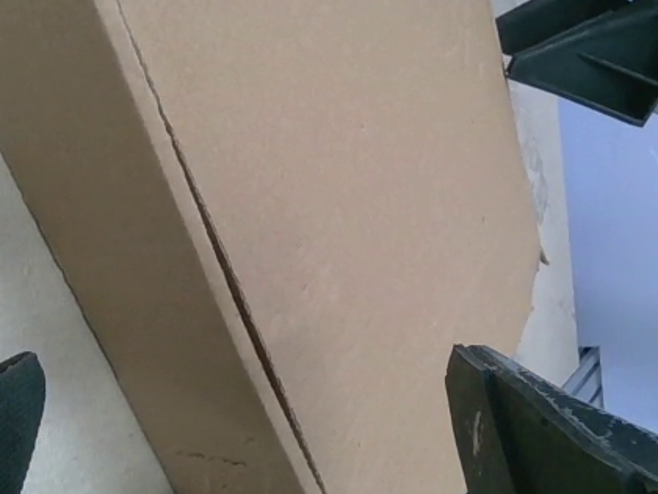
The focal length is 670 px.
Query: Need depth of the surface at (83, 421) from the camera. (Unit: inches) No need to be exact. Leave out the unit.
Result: 8
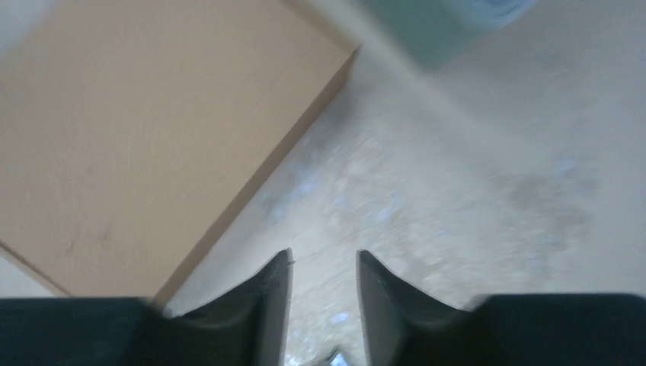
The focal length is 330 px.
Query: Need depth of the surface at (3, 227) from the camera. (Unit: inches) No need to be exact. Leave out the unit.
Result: 8
